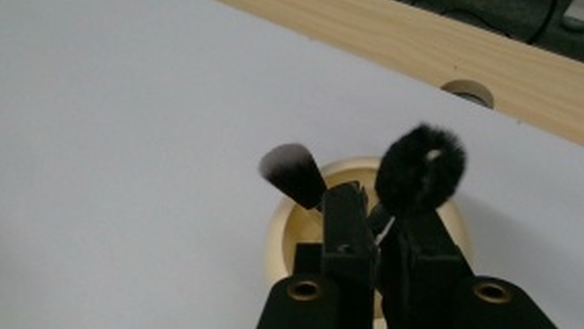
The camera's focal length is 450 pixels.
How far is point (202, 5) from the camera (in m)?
0.454
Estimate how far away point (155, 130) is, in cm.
38.7
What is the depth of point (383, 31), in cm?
43.1
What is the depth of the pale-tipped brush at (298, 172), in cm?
21.1
